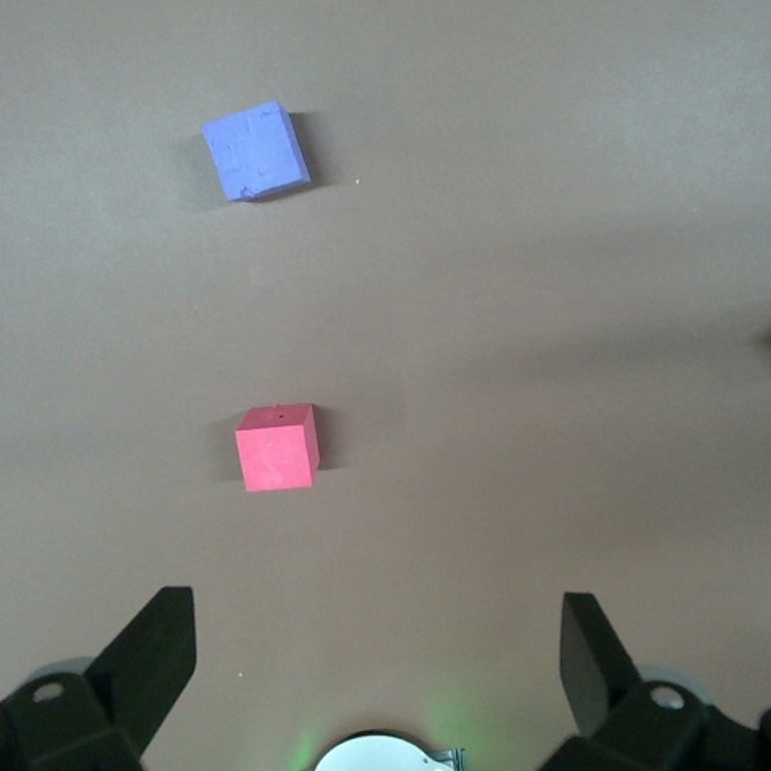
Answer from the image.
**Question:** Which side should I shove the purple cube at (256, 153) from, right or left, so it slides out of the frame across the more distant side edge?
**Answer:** left

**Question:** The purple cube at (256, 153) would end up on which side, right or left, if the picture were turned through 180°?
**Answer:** right

